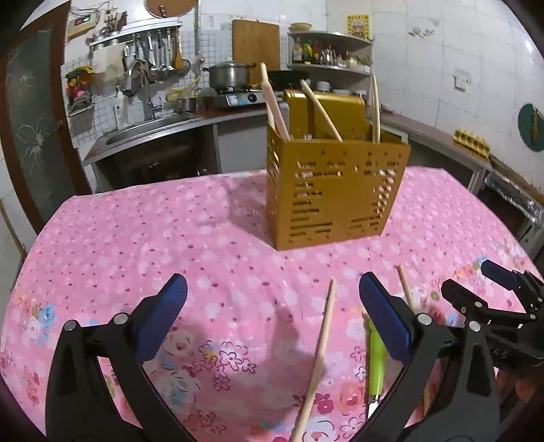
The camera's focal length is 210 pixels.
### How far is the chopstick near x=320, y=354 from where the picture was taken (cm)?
Roughly 14.5 cm

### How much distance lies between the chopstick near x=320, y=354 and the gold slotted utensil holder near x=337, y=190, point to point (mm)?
Roughly 155 mm

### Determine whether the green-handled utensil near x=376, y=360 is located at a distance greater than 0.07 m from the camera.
Yep

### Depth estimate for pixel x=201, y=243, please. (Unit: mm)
Roughly 243 mm

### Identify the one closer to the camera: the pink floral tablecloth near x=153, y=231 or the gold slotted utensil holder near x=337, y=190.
The gold slotted utensil holder

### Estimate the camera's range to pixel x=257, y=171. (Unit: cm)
Roughly 38.7 cm

